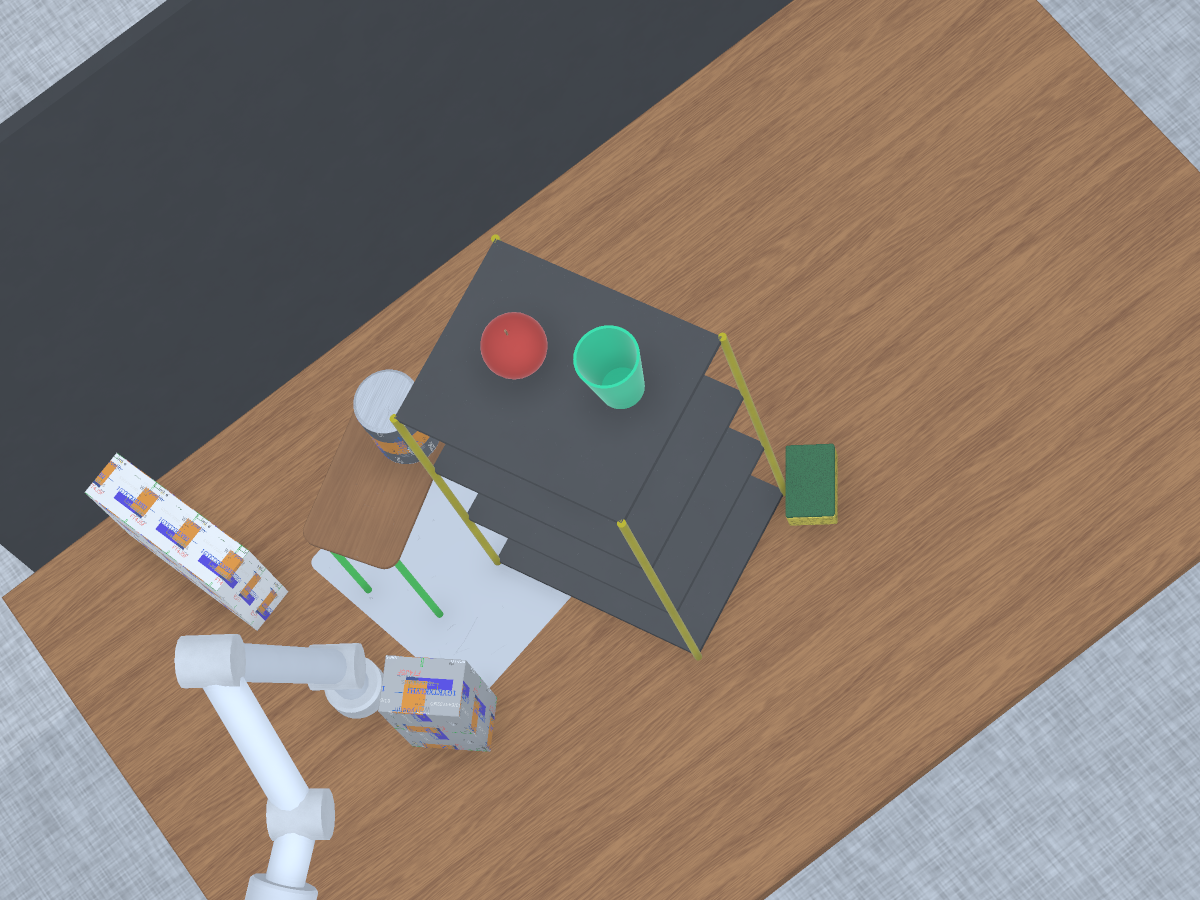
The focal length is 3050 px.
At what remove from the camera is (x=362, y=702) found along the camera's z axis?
11.598 feet

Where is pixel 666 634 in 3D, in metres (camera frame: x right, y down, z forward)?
(0.077, 0.213, 3.522)

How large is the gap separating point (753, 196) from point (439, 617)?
63.8cm

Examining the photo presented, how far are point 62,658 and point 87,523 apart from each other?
586 millimetres

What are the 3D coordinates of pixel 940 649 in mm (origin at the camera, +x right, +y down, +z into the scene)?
(387, 227, 3464)

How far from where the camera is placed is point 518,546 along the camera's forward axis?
11.786ft

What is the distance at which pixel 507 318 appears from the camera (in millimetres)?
3092

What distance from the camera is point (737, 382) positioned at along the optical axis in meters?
3.215

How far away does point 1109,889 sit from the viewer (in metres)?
4.279

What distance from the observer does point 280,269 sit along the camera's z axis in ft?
13.183

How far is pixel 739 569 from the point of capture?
353.2 centimetres

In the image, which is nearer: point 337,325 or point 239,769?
point 239,769

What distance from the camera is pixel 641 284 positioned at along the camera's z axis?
12.091 feet

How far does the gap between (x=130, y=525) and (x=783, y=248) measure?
0.843m

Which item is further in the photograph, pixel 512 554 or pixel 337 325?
pixel 337 325

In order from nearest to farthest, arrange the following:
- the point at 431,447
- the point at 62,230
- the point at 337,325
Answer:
1. the point at 431,447
2. the point at 62,230
3. the point at 337,325

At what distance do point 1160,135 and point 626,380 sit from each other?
93.5 centimetres
